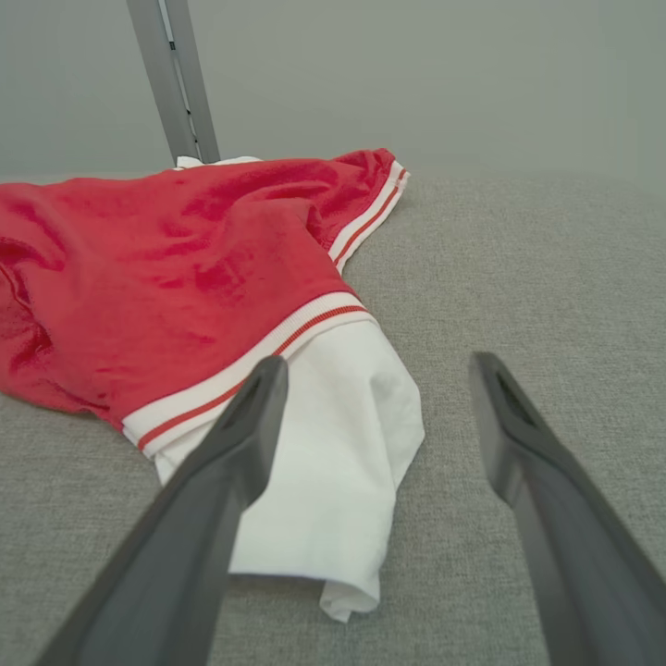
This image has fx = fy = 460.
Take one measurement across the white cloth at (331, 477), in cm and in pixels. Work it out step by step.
Actual size ≈ 9.4 cm
Edge pixels: (305, 576), (374, 323)
Size in pixels = √((374 − 305)² + (576 − 323)²) = 262 px
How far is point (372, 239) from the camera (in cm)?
30.5
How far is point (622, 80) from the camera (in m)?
0.639
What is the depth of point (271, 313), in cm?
20.2
